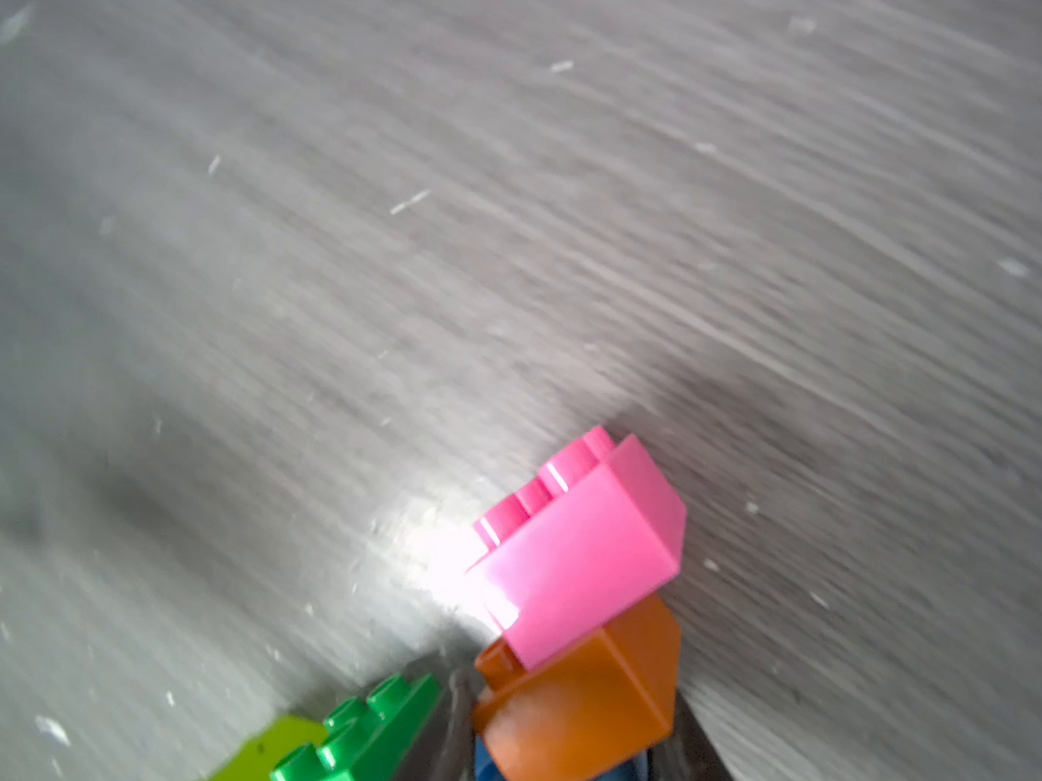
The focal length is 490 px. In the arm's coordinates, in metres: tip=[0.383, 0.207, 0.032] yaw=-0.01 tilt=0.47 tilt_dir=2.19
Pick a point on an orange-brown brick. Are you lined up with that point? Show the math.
Orange-brown brick: pixel (580, 715)
Where the gripper would land: (576, 701)
Offset right in the picture ≈ 0.005 m
Offset up in the picture ≈ 0.009 m, after correcting for the viewing angle (in raw pixels, the point is below the landing spot)
Picture right, in the arm's axes = (cos(yaw), sin(yaw)) = (cos(-0.01), sin(-0.01)) = (1.000, -0.010)
Picture up, in the arm's axes = (-sin(yaw), cos(yaw)) = (0.010, 1.000)
Move = offset right × picture right + offset up × picture up = 0.005 × (1.000, -0.010) + 0.009 × (0.010, 1.000) = (0.005, 0.009) m
Target = tip + move = (0.383, 0.207) + (0.005, 0.009) = (0.388, 0.216) m
Length of the move = √(0.005² + 0.009²) = 0.010 m
Lined up (within 0.02 m)? 0.010 < 0.02, so yes
